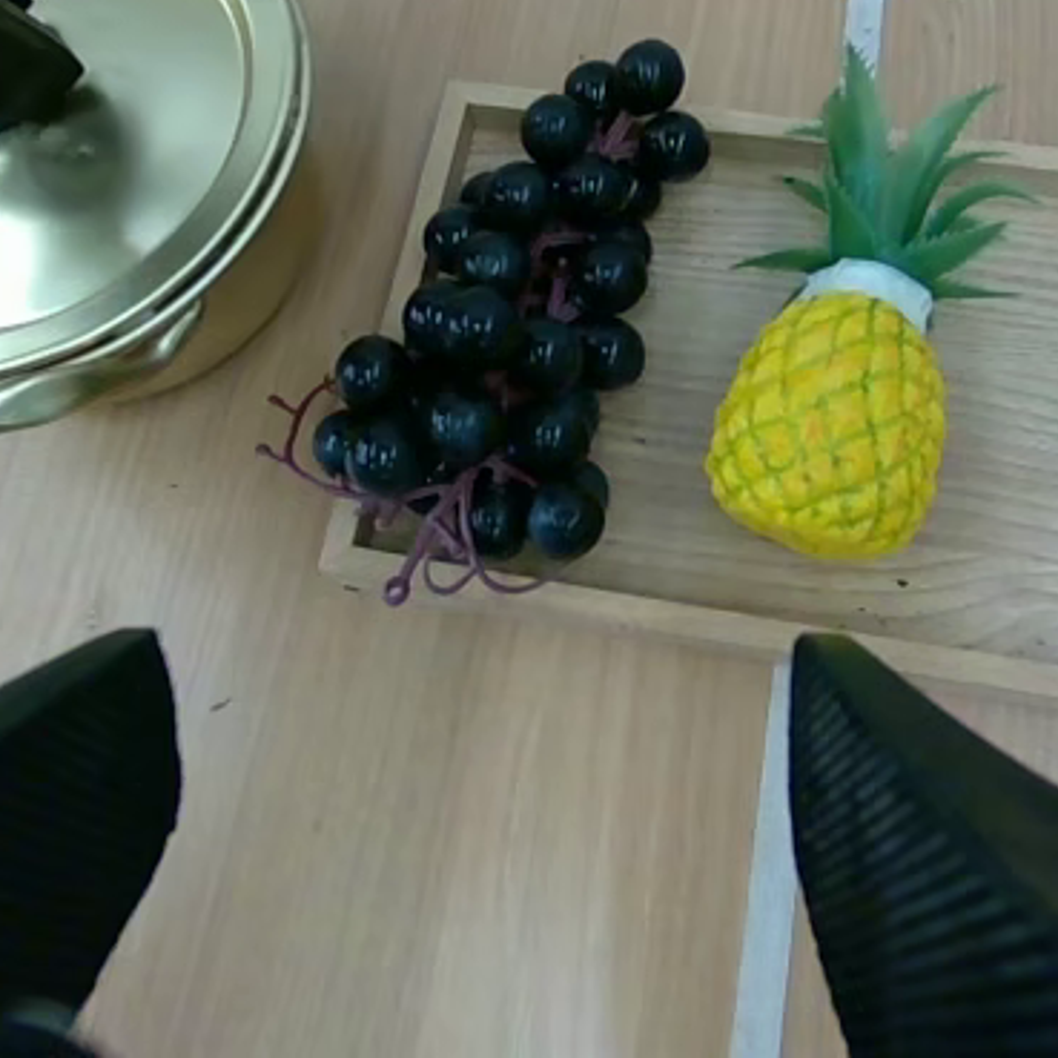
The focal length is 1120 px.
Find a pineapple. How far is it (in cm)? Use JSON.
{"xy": [824, 454], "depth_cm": 26.1}
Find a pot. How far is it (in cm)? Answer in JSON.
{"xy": [98, 253], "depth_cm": 28.9}
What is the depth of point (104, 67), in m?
0.307
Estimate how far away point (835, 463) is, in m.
0.260
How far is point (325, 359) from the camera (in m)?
0.352
